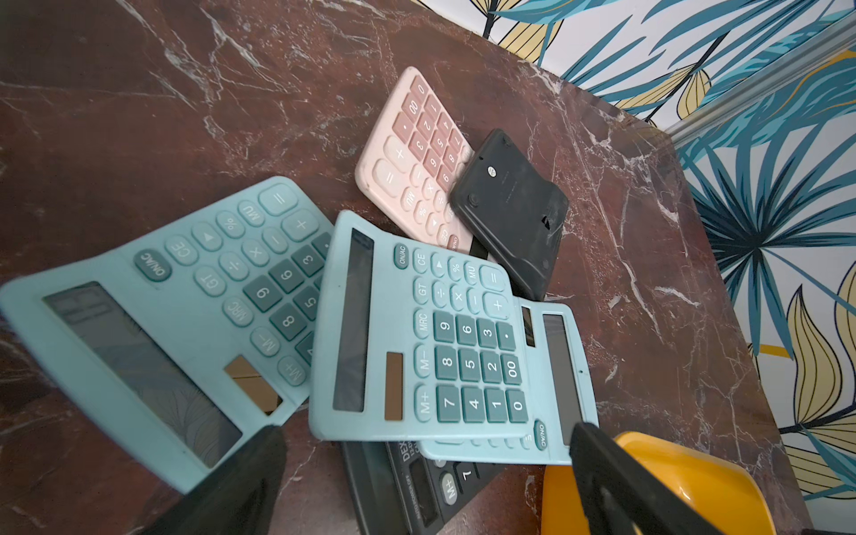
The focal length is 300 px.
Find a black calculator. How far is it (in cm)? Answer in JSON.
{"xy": [408, 491], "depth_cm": 18.0}
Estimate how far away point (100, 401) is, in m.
0.121
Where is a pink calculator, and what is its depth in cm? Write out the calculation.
Location: (417, 151)
Opposite edges: (380, 115), (470, 249)
Size in pixels = √((470 − 380)² + (249 − 115)²) = 161 px
Physical size ≈ 12.2 cm
Distance = focal length × physical size / size in pixels = 300 × 12.2 / 161 = 22.7 cm
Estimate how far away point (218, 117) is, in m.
0.217
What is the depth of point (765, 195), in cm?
56.3
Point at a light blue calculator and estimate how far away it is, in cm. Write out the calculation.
Location: (167, 329)
Opposite edges: (143, 236), (278, 424)
Size in pixels = √((278 − 143)² + (424 − 236)²) = 231 px
Physical size ≈ 11.8 cm
Distance = focal length × physical size / size in pixels = 300 × 11.8 / 231 = 15.3 cm
